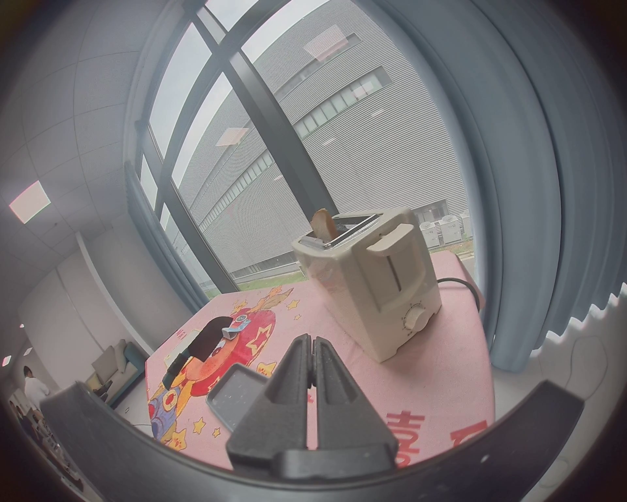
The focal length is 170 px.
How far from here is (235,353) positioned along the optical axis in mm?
355

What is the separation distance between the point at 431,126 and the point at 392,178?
0.720 feet

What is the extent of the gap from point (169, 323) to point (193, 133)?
11.345ft

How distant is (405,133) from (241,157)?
30.52 inches

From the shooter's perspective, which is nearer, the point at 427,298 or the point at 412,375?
the point at 412,375

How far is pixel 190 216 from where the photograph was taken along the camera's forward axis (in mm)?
1465

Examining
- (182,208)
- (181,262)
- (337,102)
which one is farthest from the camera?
(181,262)

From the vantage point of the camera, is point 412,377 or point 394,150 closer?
point 412,377

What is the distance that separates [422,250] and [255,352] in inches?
14.66

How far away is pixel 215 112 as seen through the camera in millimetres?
711

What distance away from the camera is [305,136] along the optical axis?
0.60 m

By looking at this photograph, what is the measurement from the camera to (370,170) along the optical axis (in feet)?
1.86

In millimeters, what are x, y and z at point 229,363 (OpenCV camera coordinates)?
(-195, 261, 328)

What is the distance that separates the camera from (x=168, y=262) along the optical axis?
181.8 cm

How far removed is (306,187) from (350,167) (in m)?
0.19

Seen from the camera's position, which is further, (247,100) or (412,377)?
(247,100)

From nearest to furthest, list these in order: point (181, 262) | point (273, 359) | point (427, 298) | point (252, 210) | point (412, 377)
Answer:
point (412, 377), point (427, 298), point (273, 359), point (252, 210), point (181, 262)

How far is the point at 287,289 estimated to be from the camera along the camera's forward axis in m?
0.55

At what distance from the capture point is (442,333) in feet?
0.57

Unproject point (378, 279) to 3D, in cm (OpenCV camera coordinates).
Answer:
(6.7, 2.9, 16.9)

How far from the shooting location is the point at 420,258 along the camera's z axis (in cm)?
18.0

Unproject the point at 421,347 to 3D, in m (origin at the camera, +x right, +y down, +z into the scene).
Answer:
(0.138, 0.123, 0.177)

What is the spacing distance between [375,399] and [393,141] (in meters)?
0.66
